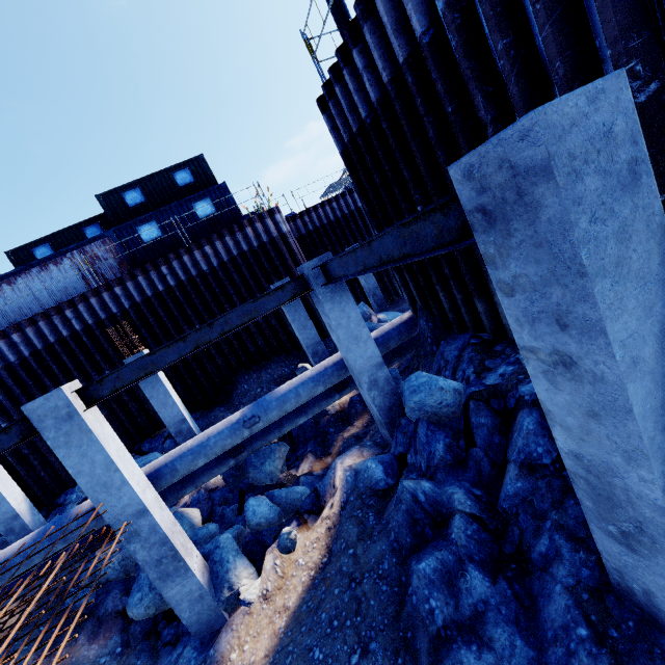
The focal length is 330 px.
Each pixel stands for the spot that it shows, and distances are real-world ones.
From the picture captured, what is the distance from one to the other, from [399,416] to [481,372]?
200cm

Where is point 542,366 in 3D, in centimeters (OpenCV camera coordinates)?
(136, 22, 214)

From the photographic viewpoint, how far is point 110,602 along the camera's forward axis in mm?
7285

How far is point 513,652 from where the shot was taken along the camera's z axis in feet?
9.98

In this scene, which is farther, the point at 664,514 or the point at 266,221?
the point at 266,221

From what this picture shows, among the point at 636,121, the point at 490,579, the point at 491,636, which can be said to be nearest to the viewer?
the point at 636,121

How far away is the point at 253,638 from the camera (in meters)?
5.35

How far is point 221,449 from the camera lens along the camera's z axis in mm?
7977

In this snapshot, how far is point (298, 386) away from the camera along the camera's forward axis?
845 centimetres

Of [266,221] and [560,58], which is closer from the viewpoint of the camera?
[560,58]

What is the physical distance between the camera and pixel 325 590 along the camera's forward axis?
477 centimetres

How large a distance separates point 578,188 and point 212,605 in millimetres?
8049

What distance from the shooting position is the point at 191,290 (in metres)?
14.6

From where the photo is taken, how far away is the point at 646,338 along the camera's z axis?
1.73 m

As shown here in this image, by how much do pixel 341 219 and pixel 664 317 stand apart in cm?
1996

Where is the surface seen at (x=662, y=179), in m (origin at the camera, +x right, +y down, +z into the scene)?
(3.07, -1.43, 3.10)

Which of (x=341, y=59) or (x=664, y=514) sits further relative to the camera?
(x=341, y=59)

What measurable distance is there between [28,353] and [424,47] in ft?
53.8

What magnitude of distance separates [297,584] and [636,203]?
6606 mm

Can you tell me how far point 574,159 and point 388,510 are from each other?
5.12 meters

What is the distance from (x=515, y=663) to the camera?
9.80 ft

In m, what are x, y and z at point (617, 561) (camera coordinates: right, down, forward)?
(2.12, 1.70, 2.47)

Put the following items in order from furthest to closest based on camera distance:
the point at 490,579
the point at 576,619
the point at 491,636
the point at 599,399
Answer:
the point at 490,579, the point at 491,636, the point at 576,619, the point at 599,399
